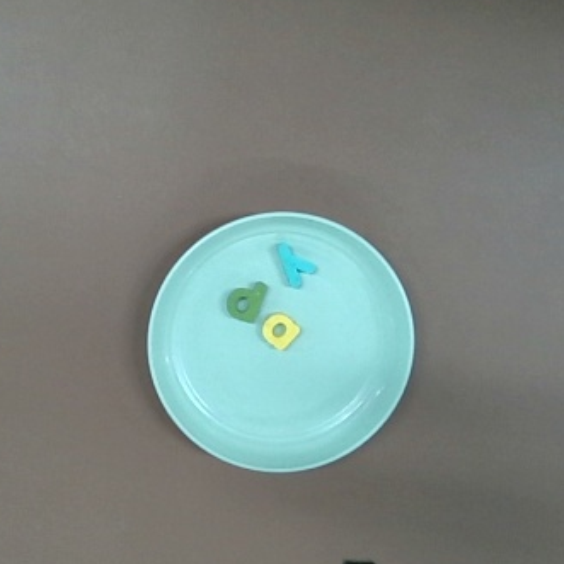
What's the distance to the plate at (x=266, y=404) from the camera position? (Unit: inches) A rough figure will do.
It's 21 in away.
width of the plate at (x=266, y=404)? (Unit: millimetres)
Best guess: 199 mm.
